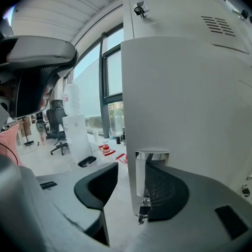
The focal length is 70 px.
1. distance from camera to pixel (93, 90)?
1.40m
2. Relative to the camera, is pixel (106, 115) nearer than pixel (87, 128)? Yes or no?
yes
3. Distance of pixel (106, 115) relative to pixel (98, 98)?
0.38m
